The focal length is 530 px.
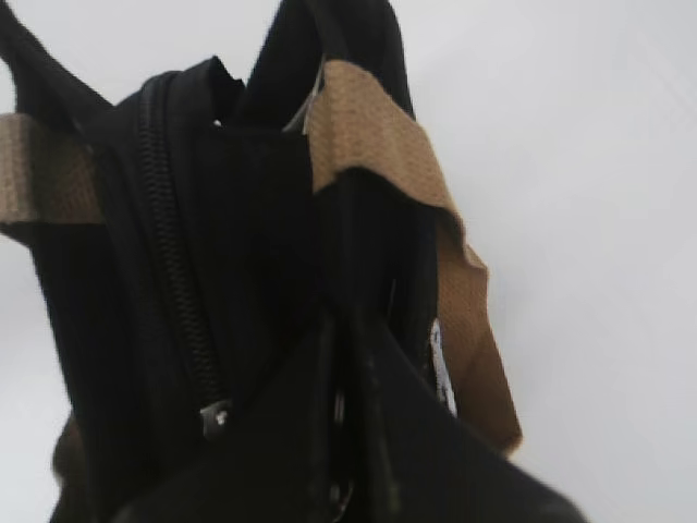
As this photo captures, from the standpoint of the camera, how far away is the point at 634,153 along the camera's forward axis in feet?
1.199

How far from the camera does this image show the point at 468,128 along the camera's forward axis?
1.156 ft

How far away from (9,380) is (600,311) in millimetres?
356

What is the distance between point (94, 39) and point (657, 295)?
38.8 cm

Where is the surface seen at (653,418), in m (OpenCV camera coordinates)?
(0.194, 0.113, 0.346)

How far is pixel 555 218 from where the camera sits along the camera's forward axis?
354mm

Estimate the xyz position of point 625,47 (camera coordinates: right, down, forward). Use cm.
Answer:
(19.0, -13.5, 37.3)

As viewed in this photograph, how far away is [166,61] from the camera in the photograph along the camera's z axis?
1.058 ft

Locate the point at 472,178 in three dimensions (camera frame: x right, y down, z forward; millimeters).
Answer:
(79, -42, 349)

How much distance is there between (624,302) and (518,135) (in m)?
0.129

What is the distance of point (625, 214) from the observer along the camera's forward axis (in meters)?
0.360

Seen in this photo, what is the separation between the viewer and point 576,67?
367mm

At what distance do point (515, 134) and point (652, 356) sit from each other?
17.0 cm

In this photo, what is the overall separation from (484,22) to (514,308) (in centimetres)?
19.2

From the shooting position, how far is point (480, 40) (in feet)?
1.179

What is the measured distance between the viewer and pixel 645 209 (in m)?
0.362

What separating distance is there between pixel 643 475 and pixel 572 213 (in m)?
0.172

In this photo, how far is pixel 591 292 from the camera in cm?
35.1
